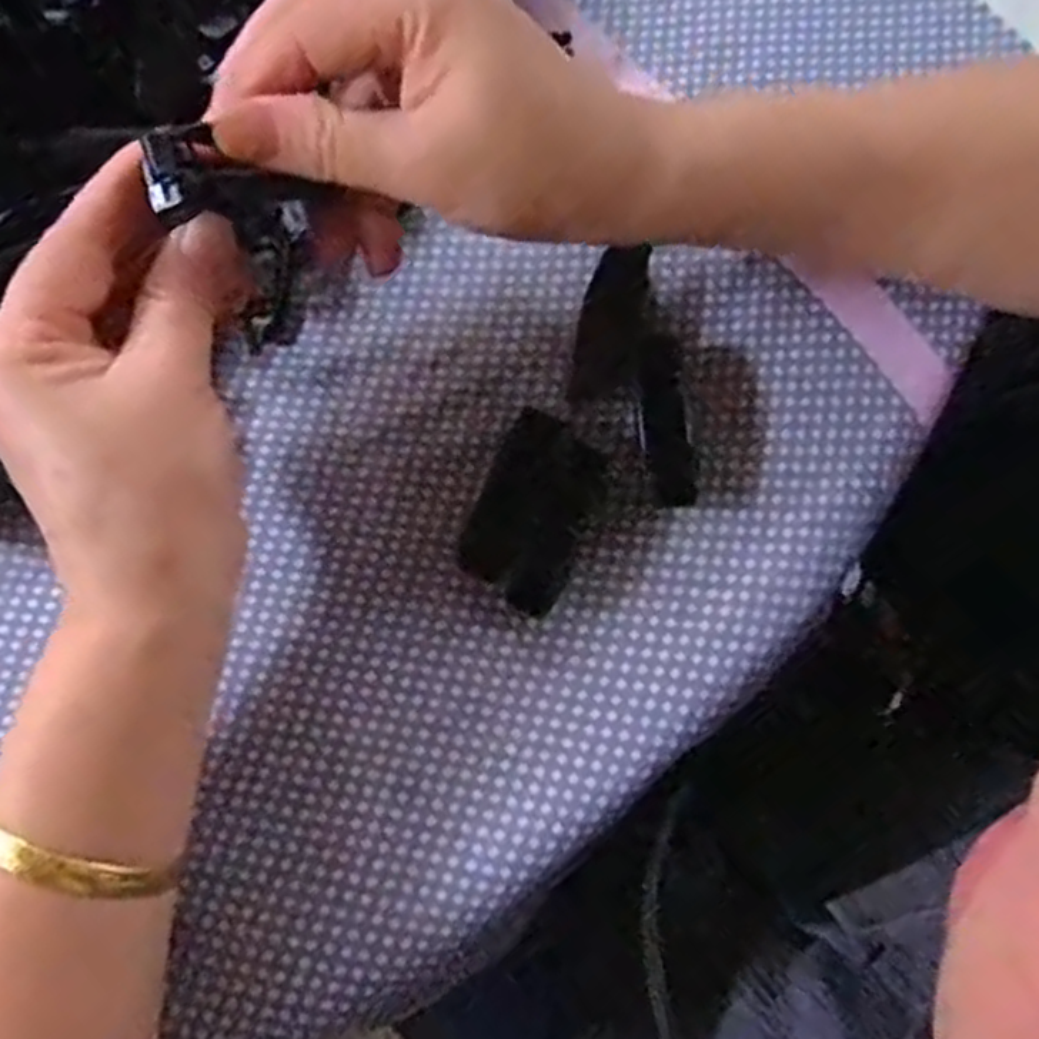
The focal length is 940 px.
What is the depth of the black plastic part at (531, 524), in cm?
30.2
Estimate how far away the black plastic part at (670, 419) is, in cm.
30.7
